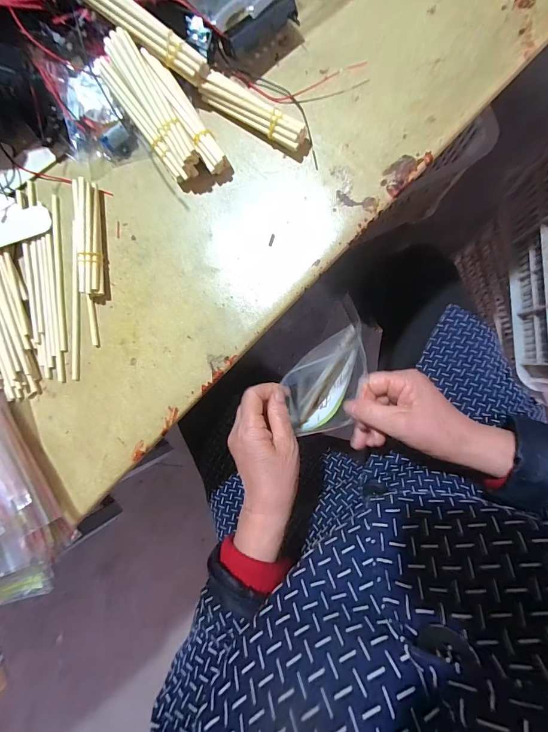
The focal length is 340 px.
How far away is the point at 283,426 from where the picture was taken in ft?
1.104

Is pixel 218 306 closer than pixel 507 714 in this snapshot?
No

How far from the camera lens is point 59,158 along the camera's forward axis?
0.331 meters

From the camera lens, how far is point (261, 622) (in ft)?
0.642

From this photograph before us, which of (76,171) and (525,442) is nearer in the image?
(525,442)

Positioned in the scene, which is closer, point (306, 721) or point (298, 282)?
point (306, 721)

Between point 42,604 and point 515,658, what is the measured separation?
1.463 metres

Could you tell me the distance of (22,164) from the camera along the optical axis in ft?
1.092

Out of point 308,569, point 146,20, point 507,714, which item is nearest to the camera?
point 507,714

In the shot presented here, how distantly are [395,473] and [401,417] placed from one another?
0.114m

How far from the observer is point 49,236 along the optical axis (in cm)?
33.1

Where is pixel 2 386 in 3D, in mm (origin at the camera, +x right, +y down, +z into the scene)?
(-266, 20, 334)

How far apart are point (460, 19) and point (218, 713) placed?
0.482 metres

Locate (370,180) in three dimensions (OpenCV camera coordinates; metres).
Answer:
(0.078, -0.150, 0.275)

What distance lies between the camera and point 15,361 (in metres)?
0.329

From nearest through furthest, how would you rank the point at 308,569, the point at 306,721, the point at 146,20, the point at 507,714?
1. the point at 507,714
2. the point at 306,721
3. the point at 308,569
4. the point at 146,20

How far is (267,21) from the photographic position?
265 millimetres

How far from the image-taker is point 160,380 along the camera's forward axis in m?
0.312

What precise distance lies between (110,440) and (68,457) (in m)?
0.053

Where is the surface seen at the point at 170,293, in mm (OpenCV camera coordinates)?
(-95, -66, 312)

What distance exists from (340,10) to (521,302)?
0.541 metres

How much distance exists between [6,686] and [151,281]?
1.651m

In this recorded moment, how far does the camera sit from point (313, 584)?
0.202 meters
